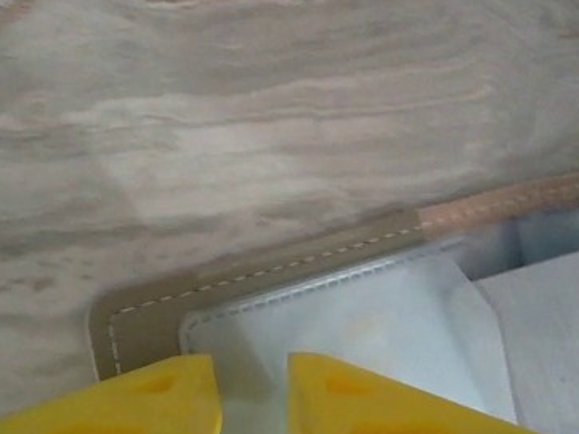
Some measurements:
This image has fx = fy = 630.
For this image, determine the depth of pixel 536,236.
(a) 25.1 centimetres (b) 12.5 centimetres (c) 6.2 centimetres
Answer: b
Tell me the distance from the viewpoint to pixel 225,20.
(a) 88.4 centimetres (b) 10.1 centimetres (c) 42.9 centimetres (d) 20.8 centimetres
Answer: b
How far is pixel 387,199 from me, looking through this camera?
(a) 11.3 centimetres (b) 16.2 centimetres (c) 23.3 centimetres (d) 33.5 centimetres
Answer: a
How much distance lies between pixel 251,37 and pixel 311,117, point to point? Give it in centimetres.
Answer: 1.7 centimetres.
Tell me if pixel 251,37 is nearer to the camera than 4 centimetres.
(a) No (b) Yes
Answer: a
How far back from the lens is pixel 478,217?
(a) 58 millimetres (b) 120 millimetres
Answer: b
